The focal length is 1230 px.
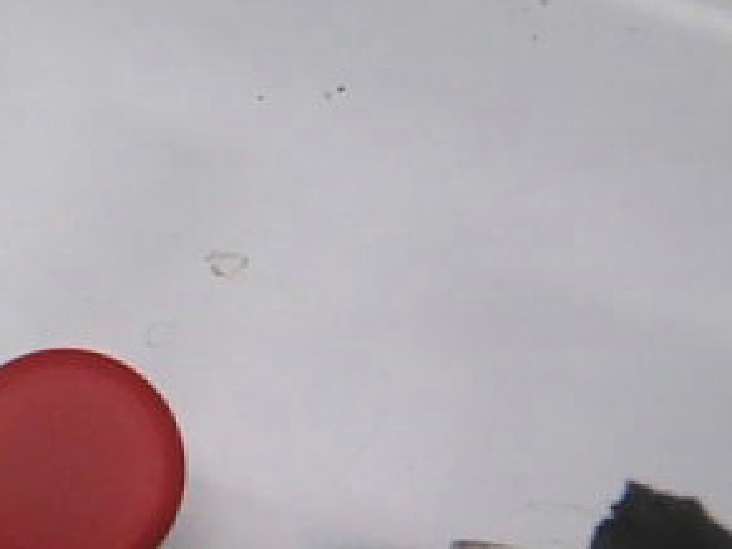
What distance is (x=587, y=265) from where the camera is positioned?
12.04 inches

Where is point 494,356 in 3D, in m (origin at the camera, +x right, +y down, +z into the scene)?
(0.030, 0.019, 0.293)

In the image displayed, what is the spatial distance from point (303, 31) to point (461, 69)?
41mm

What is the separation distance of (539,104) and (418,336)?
70mm

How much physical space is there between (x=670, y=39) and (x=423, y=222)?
0.088 meters

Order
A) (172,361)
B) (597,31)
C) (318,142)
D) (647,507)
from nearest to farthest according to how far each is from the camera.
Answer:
(647,507)
(172,361)
(318,142)
(597,31)

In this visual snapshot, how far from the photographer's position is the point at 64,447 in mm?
189

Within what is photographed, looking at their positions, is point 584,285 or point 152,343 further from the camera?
point 584,285

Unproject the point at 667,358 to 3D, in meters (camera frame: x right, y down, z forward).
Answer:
(0.072, 0.020, 0.303)

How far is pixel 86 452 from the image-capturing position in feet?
0.622

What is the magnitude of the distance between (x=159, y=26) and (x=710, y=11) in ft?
0.479

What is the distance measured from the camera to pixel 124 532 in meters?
0.188

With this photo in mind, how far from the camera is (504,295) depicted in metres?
0.298

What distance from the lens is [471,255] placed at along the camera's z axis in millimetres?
299

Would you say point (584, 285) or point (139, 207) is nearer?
point (139, 207)

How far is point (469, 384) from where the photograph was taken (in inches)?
11.37

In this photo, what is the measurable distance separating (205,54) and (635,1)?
0.116 m

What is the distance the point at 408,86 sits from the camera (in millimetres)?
309

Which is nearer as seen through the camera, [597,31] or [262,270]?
[262,270]

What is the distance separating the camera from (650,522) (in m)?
0.112

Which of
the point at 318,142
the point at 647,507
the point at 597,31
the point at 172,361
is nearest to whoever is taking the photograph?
the point at 647,507

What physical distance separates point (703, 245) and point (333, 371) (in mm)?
101

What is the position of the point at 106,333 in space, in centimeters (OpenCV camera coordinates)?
(-5.8, 1.3, 27.1)
